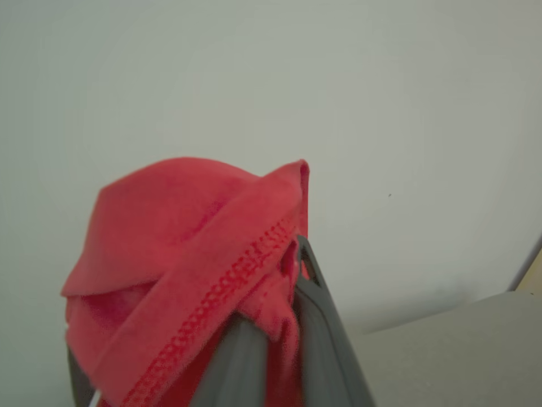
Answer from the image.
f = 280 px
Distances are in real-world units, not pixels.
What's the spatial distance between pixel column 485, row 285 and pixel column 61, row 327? 0.745 m
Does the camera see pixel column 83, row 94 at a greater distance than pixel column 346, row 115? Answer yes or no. no
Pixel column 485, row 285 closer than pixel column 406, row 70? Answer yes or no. no
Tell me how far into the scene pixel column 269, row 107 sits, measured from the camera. 0.286 m
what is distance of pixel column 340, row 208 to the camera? 0.358 m
